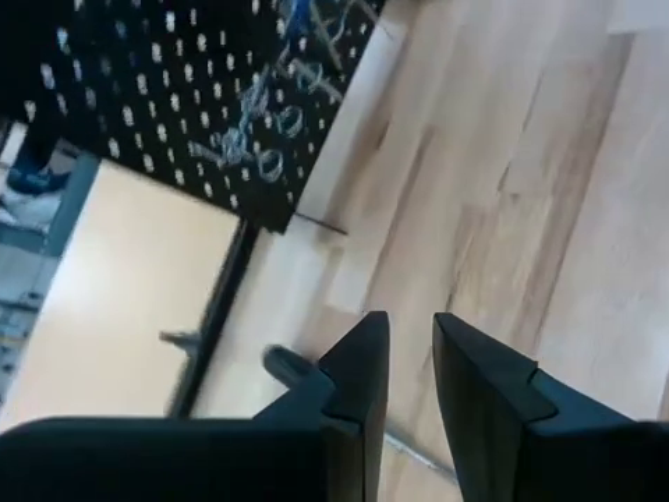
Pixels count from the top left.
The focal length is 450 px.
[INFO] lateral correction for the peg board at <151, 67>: Left.
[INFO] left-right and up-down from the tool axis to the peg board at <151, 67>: Left: 6.5 in; up: 2.8 in.
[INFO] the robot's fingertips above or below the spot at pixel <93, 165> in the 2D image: Below.
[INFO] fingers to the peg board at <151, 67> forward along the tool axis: 9.7 in.
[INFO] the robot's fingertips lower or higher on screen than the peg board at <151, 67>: Lower.
